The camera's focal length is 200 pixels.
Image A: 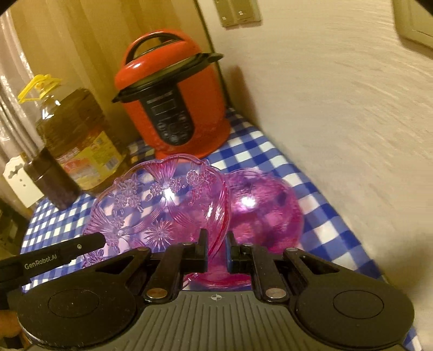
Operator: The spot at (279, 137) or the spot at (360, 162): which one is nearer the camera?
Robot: the spot at (360, 162)
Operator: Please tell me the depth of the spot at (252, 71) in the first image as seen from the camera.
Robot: 13.7 in
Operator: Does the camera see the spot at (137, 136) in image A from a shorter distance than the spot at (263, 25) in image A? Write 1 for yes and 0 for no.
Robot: 0
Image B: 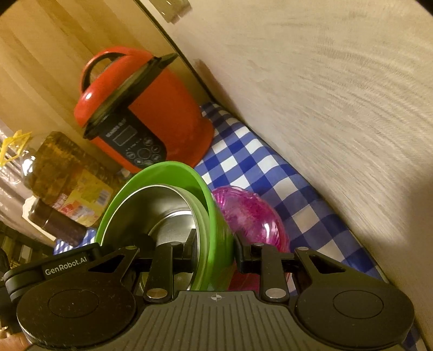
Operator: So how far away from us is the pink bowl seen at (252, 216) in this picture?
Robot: 8.4 in
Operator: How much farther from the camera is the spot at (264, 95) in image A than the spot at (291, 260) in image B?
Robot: 10.8 in
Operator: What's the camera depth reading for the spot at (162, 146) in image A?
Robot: 16.5 in
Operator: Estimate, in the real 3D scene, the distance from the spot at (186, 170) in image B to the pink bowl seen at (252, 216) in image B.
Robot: 4.0 in
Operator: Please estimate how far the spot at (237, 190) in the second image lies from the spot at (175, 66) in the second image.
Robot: 16.1 in
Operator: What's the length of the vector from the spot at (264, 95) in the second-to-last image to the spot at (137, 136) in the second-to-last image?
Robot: 16.6 in
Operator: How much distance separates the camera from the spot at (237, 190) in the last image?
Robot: 9.7 in
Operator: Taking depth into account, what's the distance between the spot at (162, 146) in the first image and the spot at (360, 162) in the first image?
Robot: 14.6 in
